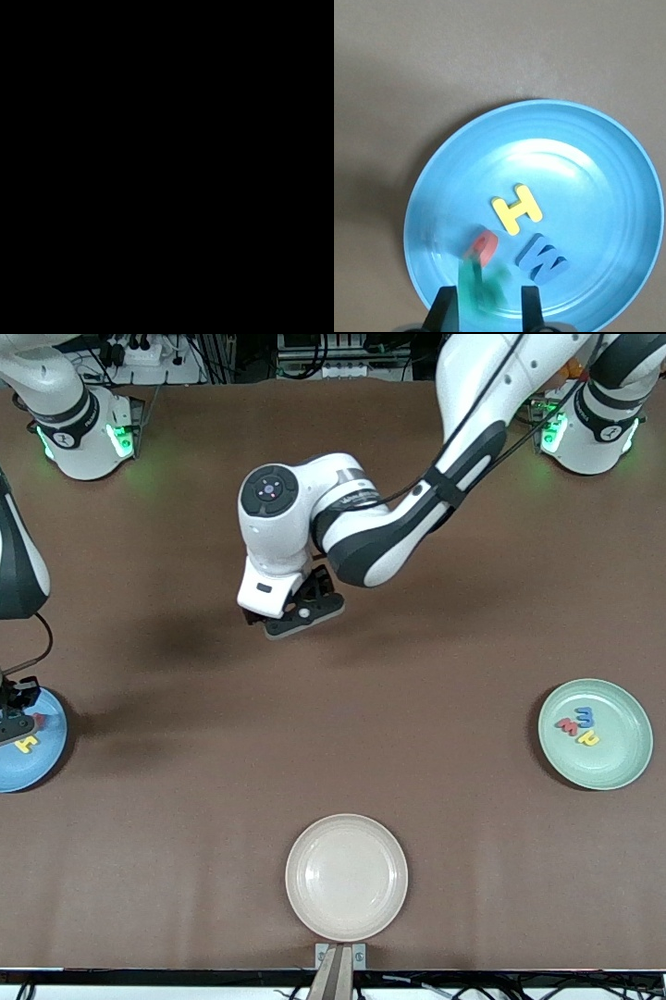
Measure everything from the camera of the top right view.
- In this picture, how far from the camera is the blue plate near x=606, y=180? Answer in a sentence.
- The blue plate near x=606, y=180 is at a depth of 0.29 m.
- Can you estimate how far the blue plate near x=606, y=180 is from the spot at pixel x=336, y=116? Answer in a sentence.
- A straight line from the spot at pixel x=336, y=116 to the blue plate near x=606, y=180 would be 0.20 m long.
- So how far away from us is the spot at pixel x=336, y=116 in this picture? Tell me briefly.
- The spot at pixel x=336, y=116 sits 0.25 m from the camera.
- Give the 3D distance separating the spot at pixel x=410, y=180 and the spot at pixel x=659, y=156. Answer in a sentence.
- The 3D distance between the spot at pixel x=410, y=180 and the spot at pixel x=659, y=156 comes to 0.20 m.
